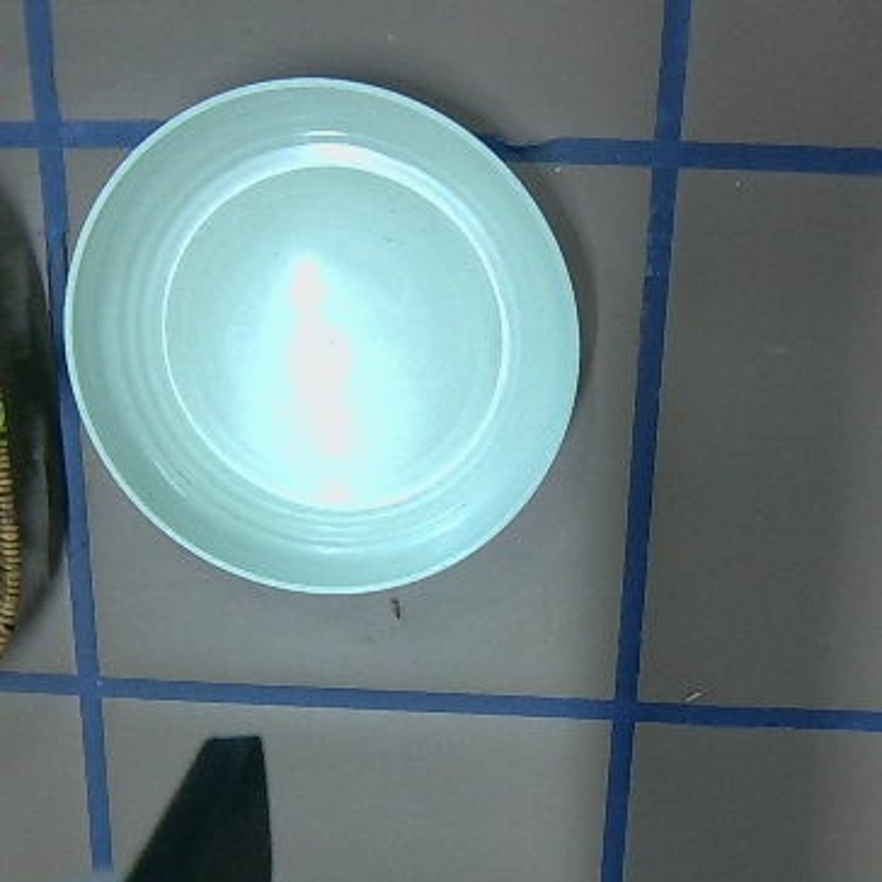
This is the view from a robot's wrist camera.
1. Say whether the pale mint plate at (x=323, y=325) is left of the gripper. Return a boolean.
True
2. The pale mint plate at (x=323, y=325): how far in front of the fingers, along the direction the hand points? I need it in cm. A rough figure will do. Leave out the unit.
30
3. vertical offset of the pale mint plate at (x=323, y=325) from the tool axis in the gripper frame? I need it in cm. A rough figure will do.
4 up
